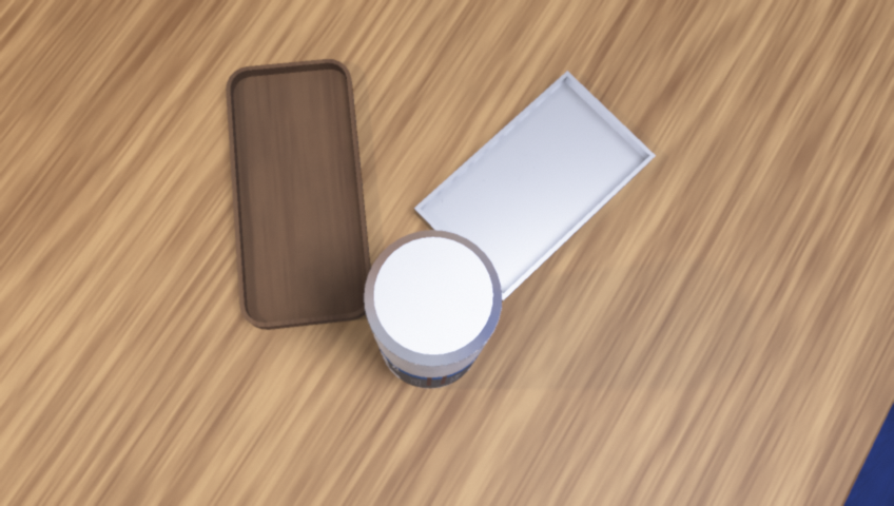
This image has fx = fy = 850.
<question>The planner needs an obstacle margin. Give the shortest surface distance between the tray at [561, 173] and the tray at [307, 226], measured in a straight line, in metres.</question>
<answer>0.027 m</answer>
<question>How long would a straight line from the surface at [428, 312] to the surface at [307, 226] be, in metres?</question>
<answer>0.162 m</answer>
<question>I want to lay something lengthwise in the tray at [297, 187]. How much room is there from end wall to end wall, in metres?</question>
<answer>0.142 m</answer>
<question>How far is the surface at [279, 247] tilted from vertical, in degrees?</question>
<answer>90°</answer>
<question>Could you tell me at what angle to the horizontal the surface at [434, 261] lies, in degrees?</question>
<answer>0°</answer>
